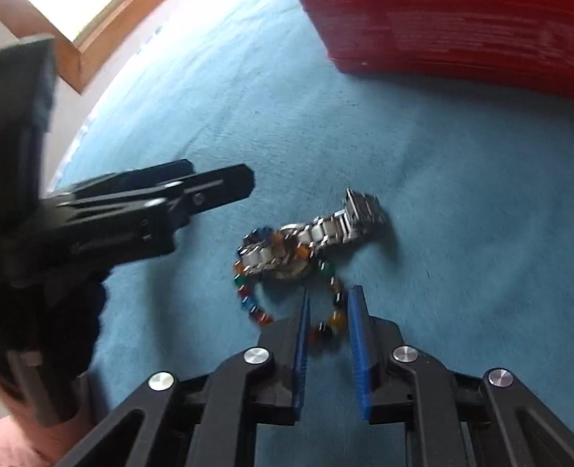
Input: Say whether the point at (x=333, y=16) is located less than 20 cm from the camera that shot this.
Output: yes
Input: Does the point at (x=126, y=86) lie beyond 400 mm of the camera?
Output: yes
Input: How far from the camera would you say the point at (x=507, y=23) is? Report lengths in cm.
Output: 9 cm
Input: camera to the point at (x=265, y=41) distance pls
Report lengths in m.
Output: 0.28 m
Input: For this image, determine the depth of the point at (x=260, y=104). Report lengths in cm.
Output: 23 cm
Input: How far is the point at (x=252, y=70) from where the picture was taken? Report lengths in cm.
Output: 26 cm
